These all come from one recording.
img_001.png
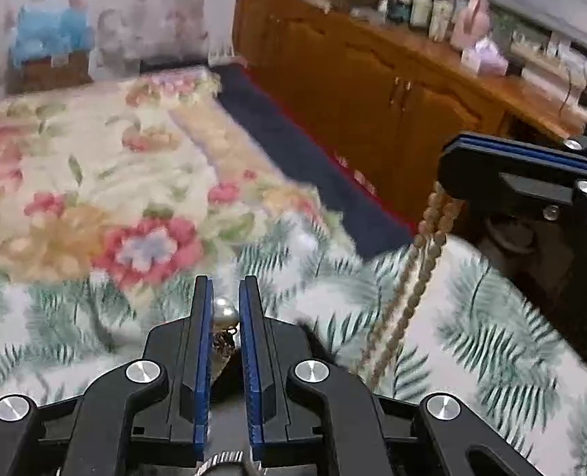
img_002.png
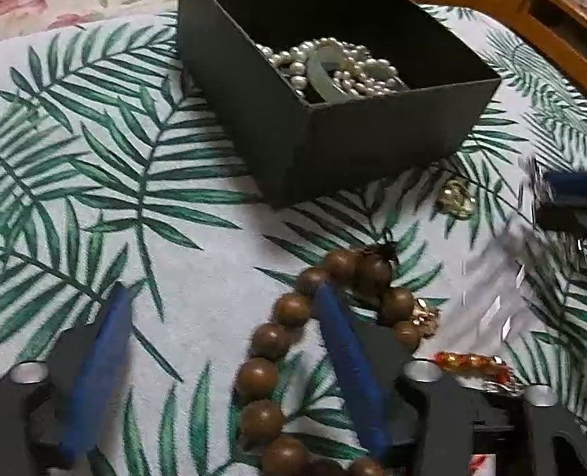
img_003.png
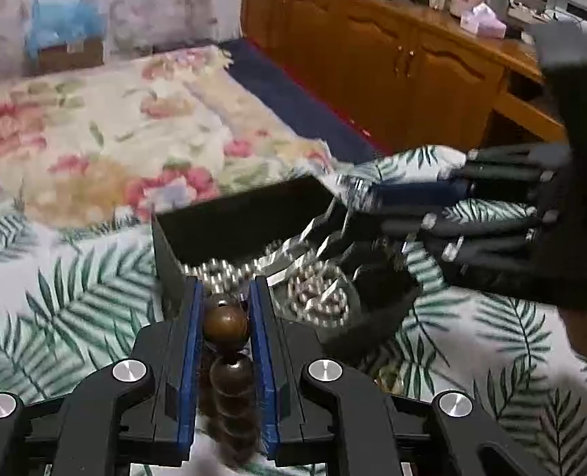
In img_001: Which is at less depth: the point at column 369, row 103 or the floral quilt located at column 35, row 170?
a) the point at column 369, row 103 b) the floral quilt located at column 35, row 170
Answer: b
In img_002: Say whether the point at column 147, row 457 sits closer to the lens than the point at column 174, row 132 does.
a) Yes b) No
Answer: a
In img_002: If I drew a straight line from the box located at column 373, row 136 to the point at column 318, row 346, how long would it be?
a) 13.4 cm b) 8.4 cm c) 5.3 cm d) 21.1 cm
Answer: b
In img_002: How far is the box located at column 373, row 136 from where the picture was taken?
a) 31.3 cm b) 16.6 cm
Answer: b
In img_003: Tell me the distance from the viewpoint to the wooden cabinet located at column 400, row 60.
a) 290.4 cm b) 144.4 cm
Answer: b
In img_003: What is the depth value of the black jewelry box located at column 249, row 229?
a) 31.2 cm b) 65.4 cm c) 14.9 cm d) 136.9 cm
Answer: a
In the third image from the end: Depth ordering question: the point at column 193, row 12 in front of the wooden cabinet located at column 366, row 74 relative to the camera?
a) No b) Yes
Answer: a
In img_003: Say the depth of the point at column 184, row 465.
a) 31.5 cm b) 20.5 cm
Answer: b
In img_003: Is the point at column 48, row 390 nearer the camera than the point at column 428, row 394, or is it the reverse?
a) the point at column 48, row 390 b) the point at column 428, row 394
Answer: a
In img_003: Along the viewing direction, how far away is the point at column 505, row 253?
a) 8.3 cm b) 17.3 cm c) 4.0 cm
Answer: b
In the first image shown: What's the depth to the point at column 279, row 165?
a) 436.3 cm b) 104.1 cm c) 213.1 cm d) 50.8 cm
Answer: b
